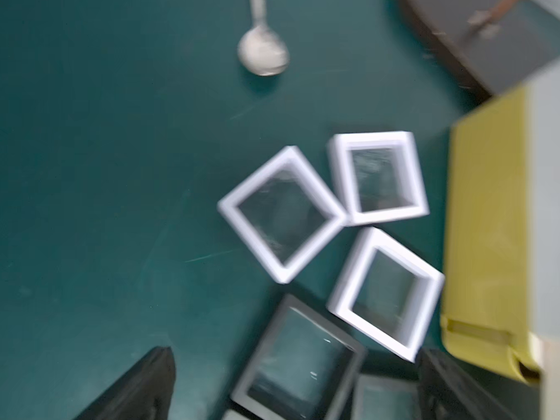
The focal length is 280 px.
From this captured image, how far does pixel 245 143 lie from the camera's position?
0.22 meters

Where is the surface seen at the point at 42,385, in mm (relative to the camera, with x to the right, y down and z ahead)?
(-136, 95, 169)

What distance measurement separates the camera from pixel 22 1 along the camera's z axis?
204 millimetres

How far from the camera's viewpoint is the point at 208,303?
19.4 cm

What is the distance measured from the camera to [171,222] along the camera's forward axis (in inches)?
7.79

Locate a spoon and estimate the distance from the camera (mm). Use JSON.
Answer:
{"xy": [263, 53], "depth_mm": 226}

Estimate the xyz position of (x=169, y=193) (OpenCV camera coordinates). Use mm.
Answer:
(-77, -11, 201)

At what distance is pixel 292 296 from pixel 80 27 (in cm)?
23.6

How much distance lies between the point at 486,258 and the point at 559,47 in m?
0.32

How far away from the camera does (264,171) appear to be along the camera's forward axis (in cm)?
20.3

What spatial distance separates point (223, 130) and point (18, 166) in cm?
13.0

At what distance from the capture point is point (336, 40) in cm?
25.4

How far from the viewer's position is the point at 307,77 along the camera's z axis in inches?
9.47

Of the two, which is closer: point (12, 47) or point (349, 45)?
point (12, 47)

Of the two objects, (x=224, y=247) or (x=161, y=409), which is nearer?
(x=161, y=409)

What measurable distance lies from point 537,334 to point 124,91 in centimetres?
30.6

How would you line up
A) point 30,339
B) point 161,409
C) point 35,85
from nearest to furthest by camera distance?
point 161,409 < point 30,339 < point 35,85

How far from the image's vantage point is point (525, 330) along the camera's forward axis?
6.33 inches
